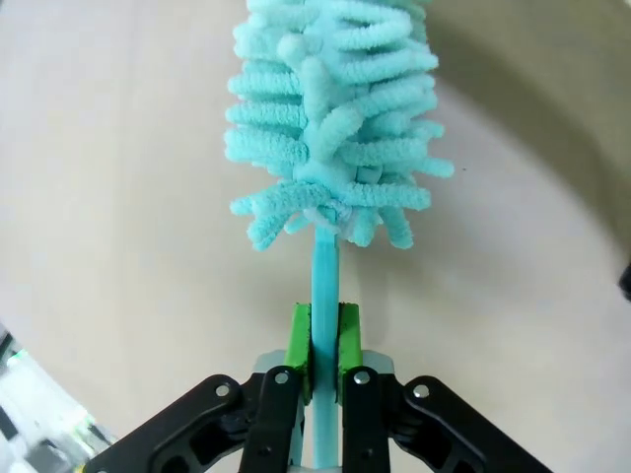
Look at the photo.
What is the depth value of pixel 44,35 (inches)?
About 8.2 inches.
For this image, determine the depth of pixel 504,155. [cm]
About 17.7 centimeters.
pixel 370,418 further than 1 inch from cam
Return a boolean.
true
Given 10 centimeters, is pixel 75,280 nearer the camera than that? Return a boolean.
false
